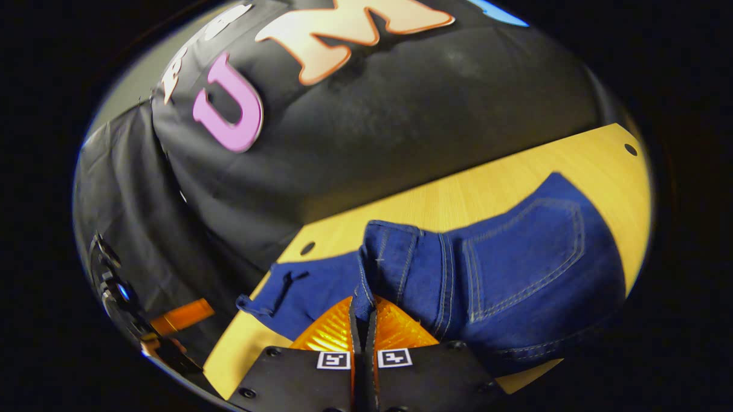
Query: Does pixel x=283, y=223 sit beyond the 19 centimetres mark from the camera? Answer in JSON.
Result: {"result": true}
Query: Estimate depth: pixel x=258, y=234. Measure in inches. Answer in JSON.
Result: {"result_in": 18.2}
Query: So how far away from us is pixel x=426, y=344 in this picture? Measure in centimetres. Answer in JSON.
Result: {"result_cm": 7.0}
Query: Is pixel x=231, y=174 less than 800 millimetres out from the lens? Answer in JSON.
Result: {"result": true}
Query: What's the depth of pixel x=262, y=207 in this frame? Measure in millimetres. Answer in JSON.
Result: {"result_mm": 430}
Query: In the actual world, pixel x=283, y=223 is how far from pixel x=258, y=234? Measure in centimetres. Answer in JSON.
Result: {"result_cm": 8.6}
